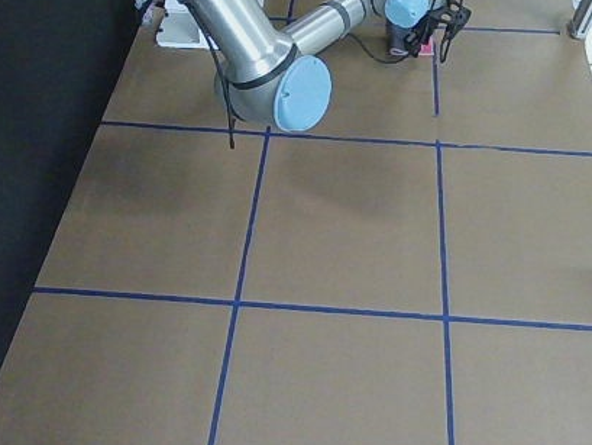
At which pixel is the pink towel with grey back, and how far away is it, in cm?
(429, 48), 139.7 cm
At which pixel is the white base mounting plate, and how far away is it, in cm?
(174, 28), 142.4 cm
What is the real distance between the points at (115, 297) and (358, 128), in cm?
62.9
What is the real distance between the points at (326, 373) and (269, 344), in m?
0.115
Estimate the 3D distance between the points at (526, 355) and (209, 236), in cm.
64.9
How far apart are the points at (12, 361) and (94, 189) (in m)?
0.362
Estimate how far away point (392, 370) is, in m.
0.952
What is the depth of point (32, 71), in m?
1.118
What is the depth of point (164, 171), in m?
1.190
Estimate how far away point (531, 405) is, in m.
0.919
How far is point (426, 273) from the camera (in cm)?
105.8
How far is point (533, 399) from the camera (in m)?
0.925
